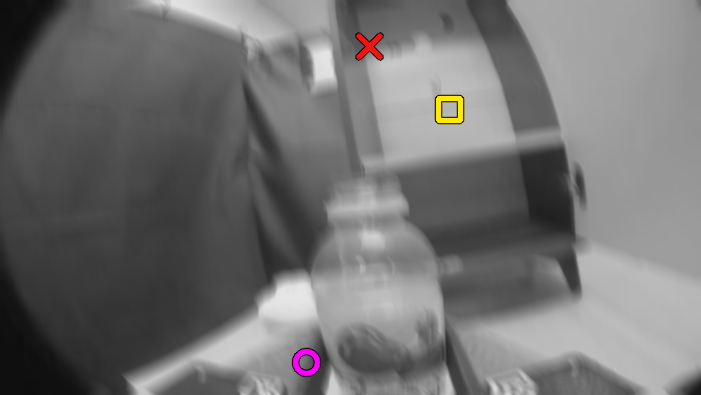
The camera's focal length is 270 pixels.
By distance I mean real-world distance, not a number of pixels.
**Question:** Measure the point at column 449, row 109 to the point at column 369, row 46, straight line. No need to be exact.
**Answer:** 24 cm

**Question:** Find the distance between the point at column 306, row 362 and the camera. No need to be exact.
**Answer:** 10 cm

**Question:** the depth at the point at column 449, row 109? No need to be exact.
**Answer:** 44 cm

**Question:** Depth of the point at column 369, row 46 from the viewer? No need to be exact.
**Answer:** 48 cm

